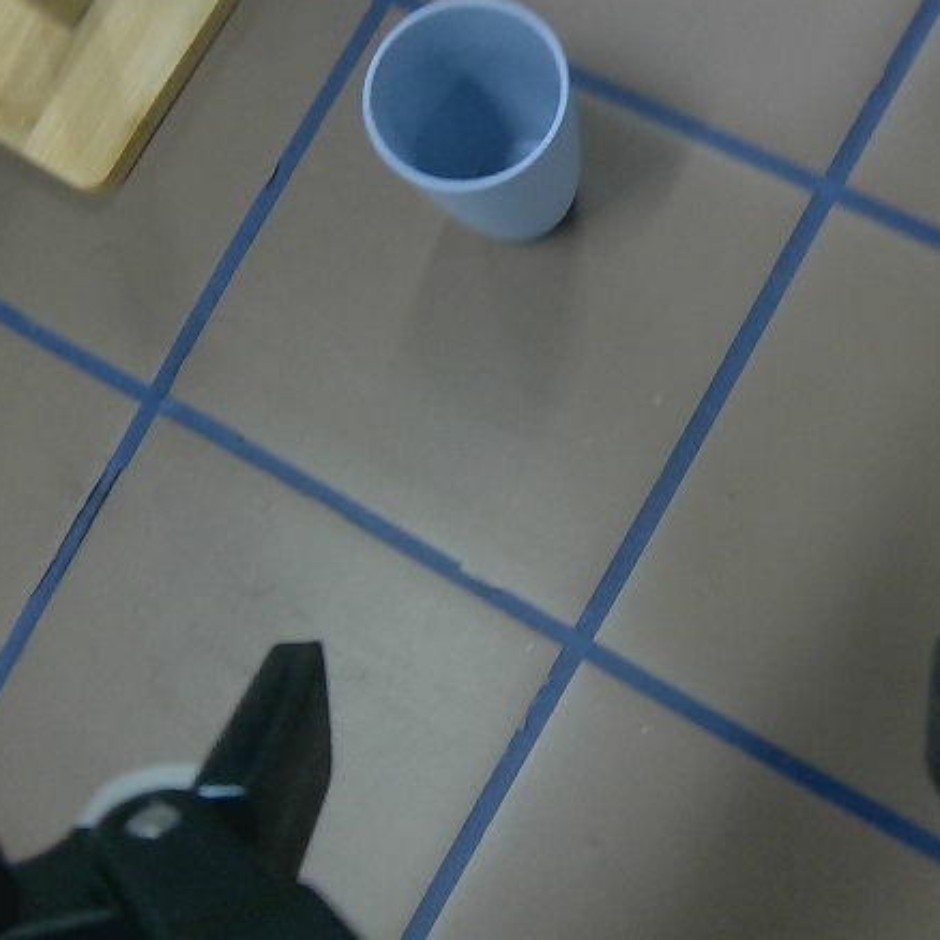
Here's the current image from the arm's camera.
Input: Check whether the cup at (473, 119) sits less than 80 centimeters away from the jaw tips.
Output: yes
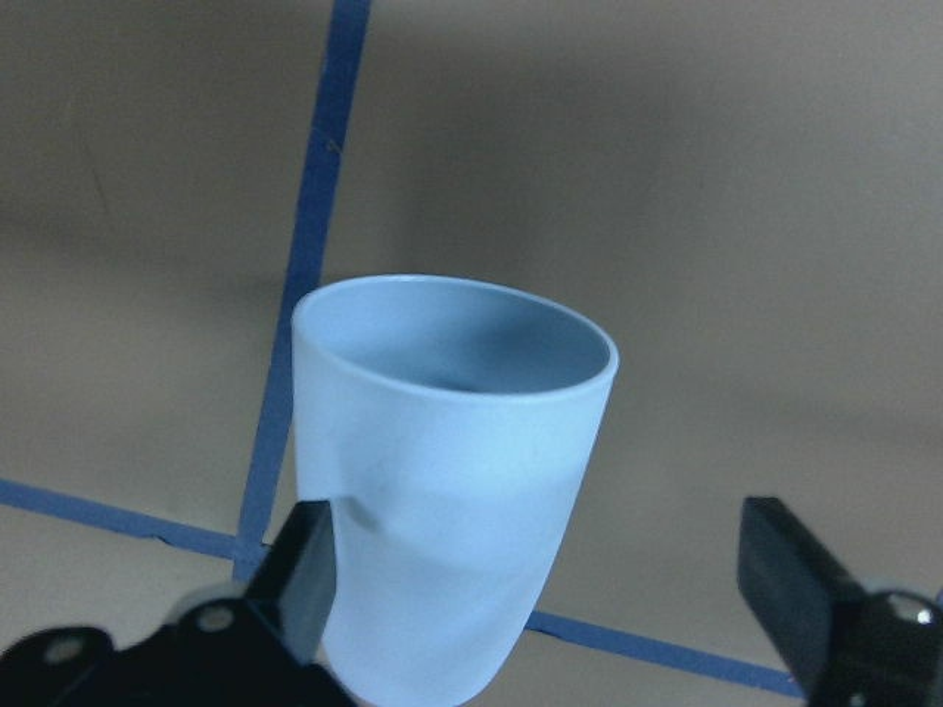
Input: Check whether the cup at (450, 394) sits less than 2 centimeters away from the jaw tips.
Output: no
